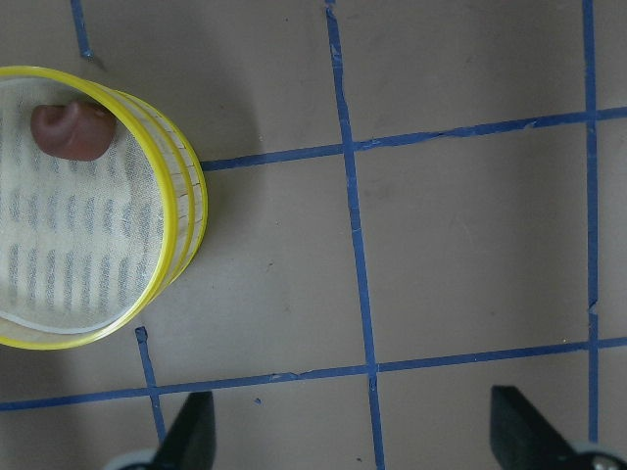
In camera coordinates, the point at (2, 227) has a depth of 39 centimeters.
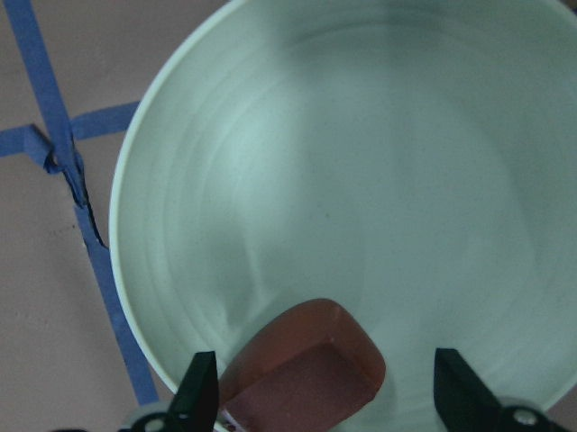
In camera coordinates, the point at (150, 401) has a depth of 20 centimeters.
